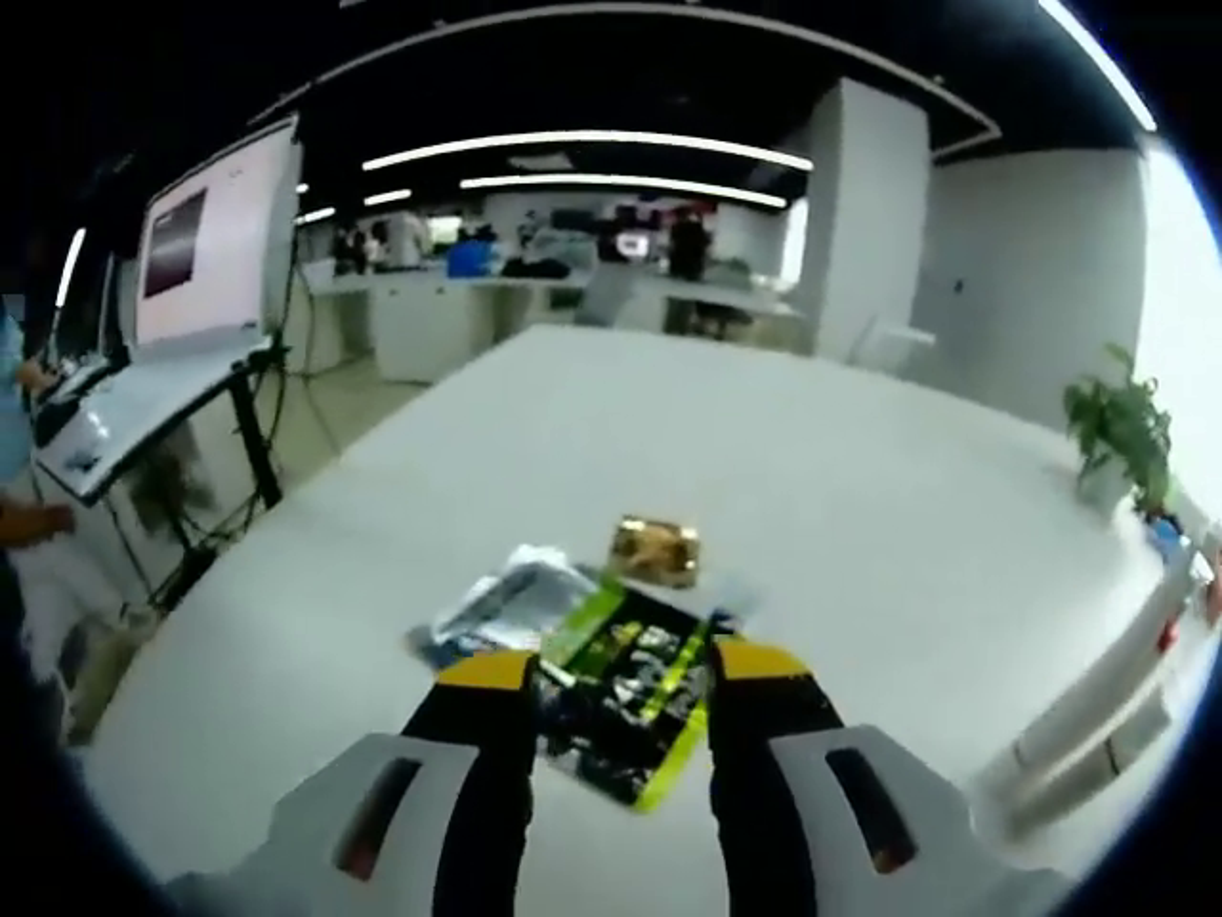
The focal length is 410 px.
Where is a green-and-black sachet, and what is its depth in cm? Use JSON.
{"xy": [623, 694], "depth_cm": 18.2}
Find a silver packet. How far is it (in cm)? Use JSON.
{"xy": [499, 602], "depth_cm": 22.9}
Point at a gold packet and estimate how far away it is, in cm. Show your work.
Pixel: (653, 551)
Opposite edges: (612, 544), (698, 561)
Size in the image = √((698 - 612)² + (561 - 544)²) = 88 px
Physical size ≈ 6.3 cm
Depth = focal length × physical size / size in the image = 410 × 6.3 / 88 = 29.4 cm
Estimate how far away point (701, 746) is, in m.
0.158
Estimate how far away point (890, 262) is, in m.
2.100
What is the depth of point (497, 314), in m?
2.461
